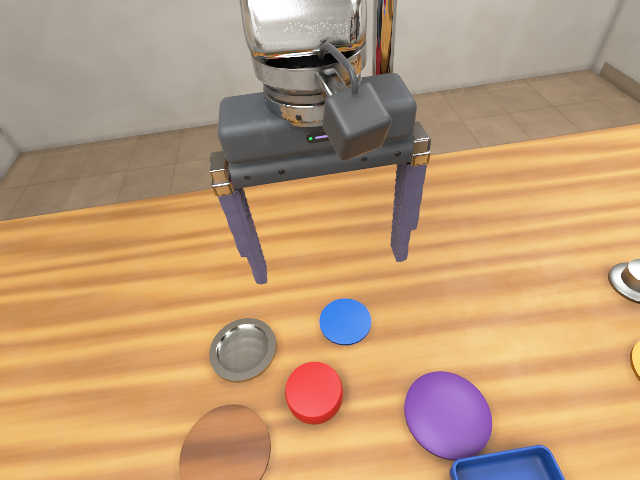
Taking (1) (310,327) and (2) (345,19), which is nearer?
(2) (345,19)

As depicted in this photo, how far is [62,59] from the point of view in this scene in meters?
2.207

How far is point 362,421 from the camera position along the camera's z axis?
433 mm

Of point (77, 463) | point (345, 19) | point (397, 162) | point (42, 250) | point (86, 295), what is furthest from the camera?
point (42, 250)

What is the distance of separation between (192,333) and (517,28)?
9.208 feet

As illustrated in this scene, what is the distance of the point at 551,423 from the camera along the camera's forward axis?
41.5 centimetres

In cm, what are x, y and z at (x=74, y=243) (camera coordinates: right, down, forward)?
(-42.9, 0.6, 66.8)

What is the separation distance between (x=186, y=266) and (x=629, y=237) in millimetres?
682

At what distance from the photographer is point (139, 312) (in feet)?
1.831

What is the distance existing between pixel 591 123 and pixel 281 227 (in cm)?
242.7

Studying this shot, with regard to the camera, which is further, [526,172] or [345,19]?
[526,172]

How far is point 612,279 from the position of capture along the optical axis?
523 mm

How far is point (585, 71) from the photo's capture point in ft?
8.839

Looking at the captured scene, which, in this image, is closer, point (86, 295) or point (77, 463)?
point (77, 463)

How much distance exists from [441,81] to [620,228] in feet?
7.649

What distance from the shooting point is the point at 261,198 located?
2.321 feet

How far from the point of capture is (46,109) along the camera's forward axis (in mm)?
2400

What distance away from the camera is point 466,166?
721mm

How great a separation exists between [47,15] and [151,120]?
72.6cm

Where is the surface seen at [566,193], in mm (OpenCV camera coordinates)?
(419, -79, 650)

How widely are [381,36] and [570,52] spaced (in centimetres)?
253.5

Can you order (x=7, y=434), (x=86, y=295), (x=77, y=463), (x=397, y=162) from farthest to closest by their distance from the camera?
(x=86, y=295) → (x=7, y=434) → (x=77, y=463) → (x=397, y=162)

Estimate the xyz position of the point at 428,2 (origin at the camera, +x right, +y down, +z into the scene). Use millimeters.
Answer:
(640, -1400, 2254)
